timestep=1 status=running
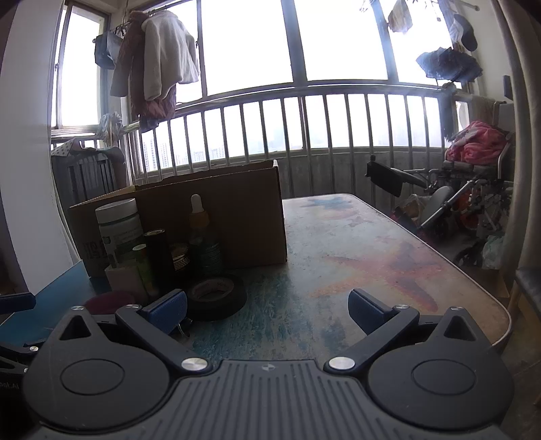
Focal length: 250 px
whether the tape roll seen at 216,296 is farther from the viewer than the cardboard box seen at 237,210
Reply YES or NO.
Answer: NO
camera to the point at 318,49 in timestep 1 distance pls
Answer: 1.582 meters
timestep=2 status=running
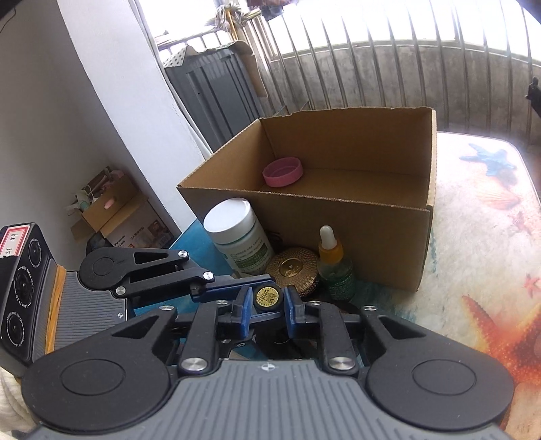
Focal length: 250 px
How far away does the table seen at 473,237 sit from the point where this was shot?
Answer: 0.229 meters
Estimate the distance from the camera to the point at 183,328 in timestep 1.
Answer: 0.193 meters
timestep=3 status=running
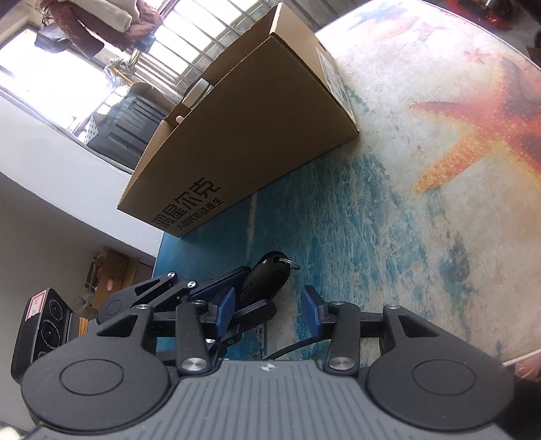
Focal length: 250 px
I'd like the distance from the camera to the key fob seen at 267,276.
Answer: 0.181 meters
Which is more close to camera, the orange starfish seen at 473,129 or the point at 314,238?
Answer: the orange starfish seen at 473,129
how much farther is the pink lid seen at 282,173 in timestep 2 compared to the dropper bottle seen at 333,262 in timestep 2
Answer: 0.240 meters
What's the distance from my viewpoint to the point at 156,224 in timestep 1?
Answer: 0.271 meters
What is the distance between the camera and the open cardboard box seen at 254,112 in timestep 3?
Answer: 0.178 meters
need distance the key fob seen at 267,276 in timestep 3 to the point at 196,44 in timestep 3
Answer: 1.931 meters
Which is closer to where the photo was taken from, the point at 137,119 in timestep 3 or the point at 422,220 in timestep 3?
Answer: the point at 422,220 in timestep 3
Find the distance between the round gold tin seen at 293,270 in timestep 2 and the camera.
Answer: 0.243 meters
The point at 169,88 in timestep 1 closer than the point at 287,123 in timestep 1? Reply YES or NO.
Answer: YES
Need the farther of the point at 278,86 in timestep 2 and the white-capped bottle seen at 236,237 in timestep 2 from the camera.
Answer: the point at 278,86 in timestep 2
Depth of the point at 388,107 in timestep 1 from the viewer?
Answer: 1.439 meters
